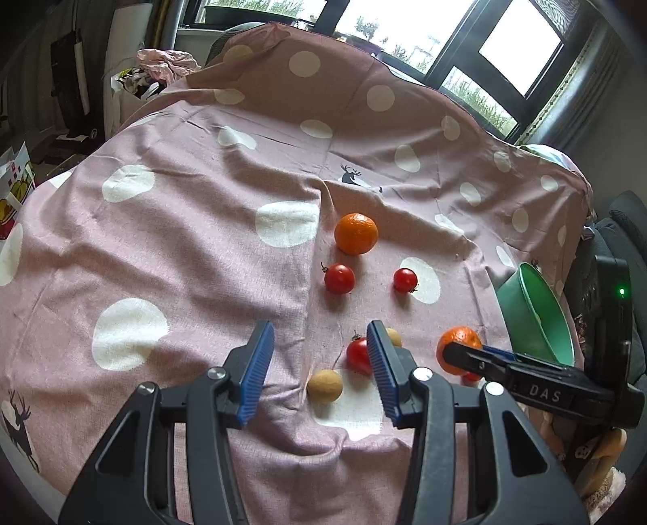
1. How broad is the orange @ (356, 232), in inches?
around 1.8 in
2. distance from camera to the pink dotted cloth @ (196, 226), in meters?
around 0.207 m
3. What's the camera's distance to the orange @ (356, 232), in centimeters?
around 25.4 cm
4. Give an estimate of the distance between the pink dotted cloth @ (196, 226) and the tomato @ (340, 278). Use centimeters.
around 14.2 cm
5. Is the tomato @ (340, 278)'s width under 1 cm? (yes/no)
no
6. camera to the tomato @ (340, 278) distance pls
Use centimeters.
around 22.8 cm
